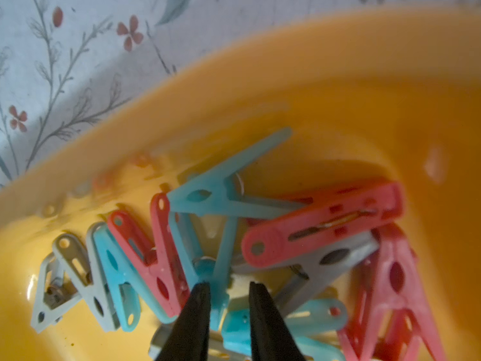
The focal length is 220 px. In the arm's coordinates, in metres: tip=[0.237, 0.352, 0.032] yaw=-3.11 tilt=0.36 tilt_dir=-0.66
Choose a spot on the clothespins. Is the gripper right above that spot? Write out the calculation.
Clothespins: pixel (223, 249)
Going straight down, the gripper lands at: (236, 282)
Gap right in the image ~ -0.004 m
Gap up in the image ~ 0.019 m
Image right, in the arm's axes = (cos(yaw), sin(yaw)) = (cos(-3.11), sin(-3.11)) = (-1.000, -0.032)
Image up, in the arm's axes = (-sin(yaw), cos(yaw)) = (0.032, -1.000)
Move = gap right * image right + gap up * image up = -0.004 * (-1.000, -0.032) + 0.019 * (0.032, -1.000) = (0.005, -0.019) m
New position = tip + move = (0.237, 0.352) + (0.005, -0.019) = (0.242, 0.333) m
Length of the move = sqrt(0.005**2 + (-0.019)**2) = 0.01965 m
Lined up (within 0.02 m)? 0.01965 < 0.02, so yes
